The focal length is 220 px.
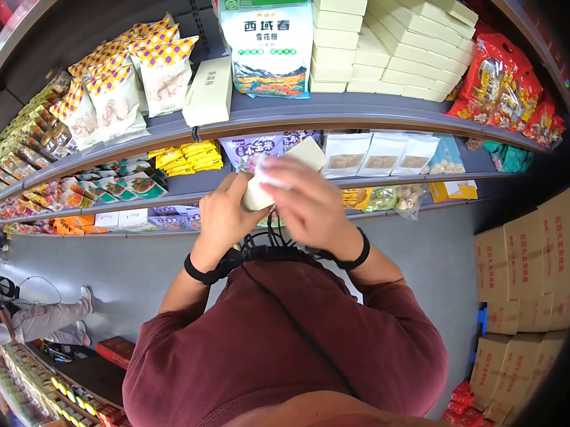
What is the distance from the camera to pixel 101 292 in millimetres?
1649

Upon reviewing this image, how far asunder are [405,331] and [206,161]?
0.878 metres

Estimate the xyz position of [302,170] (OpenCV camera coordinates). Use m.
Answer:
(0.020, -0.049, 0.249)

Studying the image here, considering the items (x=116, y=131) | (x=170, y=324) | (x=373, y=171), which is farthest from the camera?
(x=373, y=171)

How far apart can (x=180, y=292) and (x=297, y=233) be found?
24.2cm

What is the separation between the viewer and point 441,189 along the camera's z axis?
5.064ft

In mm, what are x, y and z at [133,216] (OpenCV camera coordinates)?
(-957, 29, 1150)

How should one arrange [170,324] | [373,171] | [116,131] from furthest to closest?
1. [373,171]
2. [116,131]
3. [170,324]

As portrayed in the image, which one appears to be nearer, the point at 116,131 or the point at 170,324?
the point at 170,324

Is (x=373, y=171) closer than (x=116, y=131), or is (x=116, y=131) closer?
(x=116, y=131)

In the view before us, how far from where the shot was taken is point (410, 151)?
2.650 feet

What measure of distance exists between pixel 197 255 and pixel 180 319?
11.9cm

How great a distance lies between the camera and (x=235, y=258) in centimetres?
39.6

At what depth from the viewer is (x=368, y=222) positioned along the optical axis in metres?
1.310

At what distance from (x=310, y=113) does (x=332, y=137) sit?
0.274 meters

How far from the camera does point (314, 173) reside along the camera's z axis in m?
0.253

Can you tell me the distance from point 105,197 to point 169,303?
2.909ft

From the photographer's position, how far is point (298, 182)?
0.241 metres

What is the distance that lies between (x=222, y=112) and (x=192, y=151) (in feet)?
1.446

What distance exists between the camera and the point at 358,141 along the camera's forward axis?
0.755 meters

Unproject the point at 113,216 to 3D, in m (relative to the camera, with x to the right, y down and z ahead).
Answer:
(-1.117, 0.030, 1.113)

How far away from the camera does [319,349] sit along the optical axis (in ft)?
0.645
